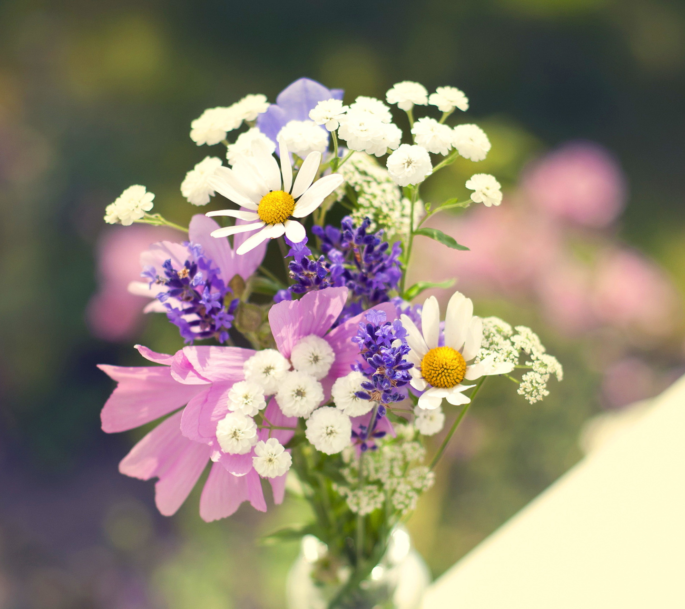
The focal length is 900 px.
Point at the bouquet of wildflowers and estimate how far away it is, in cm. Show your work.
Pixel: (314, 321)
Edges: (301, 605), (338, 91)
Size in the image = √((338 − 301)² + (605 − 91)²) = 515 px
True size ≈ 16.2 cm
Depth = focal length × true size ÷ size in the image = 900 × 16.2 ÷ 515 = 28.3 cm
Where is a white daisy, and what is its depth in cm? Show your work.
Pixel: (271, 194)
Edges: (207, 214), (338, 173)
Size in the image = √((338 − 207)² + (214 − 173)²) = 137 px
True size ≈ 4.3 cm
Depth = focal length × true size ÷ size in the image = 900 × 4.3 ÷ 137 = 28.2 cm
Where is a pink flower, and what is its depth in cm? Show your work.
Pixel: (209, 250)
Edges: (128, 285), (266, 242)
Size in the image = √((266 − 128)² + (285 − 242)²) = 145 px
True size ≈ 4.8 cm
Depth = focal length × true size ÷ size in the image = 900 × 4.8 ÷ 145 = 29.8 cm
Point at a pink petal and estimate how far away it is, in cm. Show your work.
Pixel: (141, 396)
Edges: (102, 409), (200, 387)
Size in the image = √((200 − 102)² + (409 − 387)²) = 100 px
True size ≈ 3.3 cm
Depth = focal length × true size ÷ size in the image = 900 × 3.3 ÷ 100 = 29.7 cm
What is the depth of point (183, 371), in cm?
27.3
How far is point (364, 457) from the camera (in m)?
0.32
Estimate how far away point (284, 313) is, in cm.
26.9
